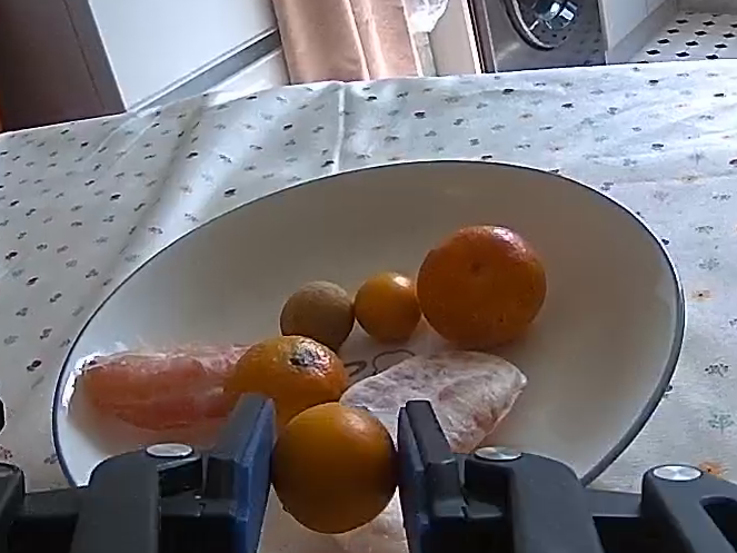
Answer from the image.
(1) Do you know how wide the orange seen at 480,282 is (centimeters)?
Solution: 4.2 centimeters wide.
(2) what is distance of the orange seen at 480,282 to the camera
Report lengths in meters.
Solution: Close to 0.267 meters.
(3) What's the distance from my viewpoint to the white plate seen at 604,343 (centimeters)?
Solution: Its depth is about 24.9 centimeters.
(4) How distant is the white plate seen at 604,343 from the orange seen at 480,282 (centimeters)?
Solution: Approximately 4.5 centimeters.
